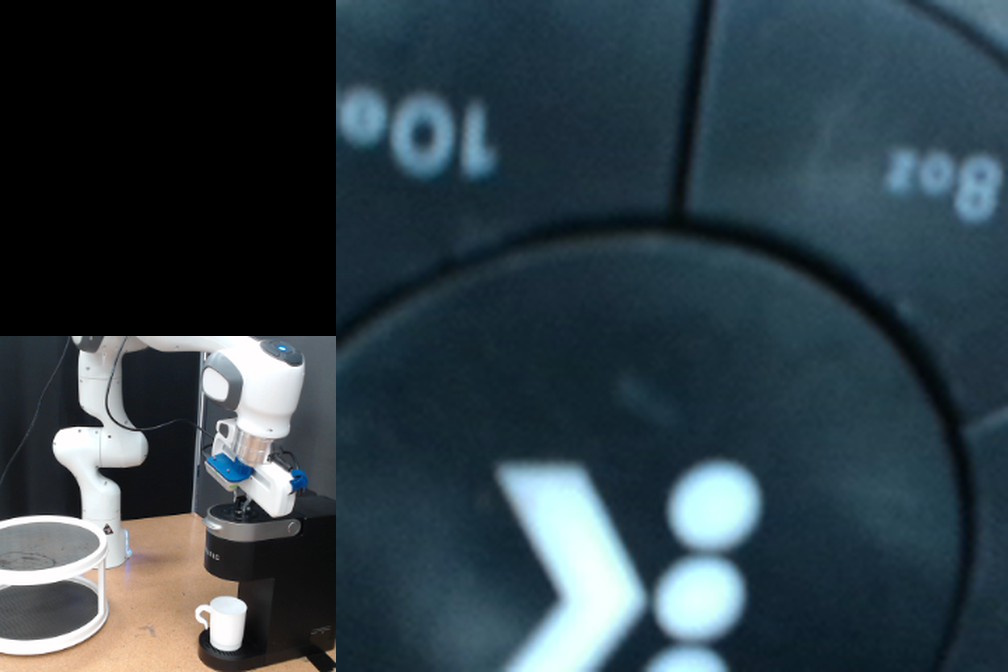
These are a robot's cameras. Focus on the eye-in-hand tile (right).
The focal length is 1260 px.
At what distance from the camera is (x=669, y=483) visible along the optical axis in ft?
0.207

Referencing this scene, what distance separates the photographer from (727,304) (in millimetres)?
61

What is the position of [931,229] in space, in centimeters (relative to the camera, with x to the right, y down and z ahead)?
(1.3, -0.5, 6.3)

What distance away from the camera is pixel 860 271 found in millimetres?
62

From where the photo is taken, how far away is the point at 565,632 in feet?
0.211

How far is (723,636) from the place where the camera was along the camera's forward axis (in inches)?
2.63

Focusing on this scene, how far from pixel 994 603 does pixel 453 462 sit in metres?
0.031

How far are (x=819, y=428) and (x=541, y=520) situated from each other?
1.5 cm

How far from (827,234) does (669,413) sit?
0.038 feet

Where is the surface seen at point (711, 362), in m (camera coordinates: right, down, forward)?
(0.002, 0.001, 0.062)

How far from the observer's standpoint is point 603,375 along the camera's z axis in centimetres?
6.1

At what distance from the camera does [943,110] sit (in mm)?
61

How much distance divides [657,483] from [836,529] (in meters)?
0.010

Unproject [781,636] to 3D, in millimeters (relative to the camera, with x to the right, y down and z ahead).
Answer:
(6, 16, 68)

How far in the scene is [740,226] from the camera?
0.060 m

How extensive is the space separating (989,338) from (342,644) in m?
0.036

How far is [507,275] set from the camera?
0.189ft
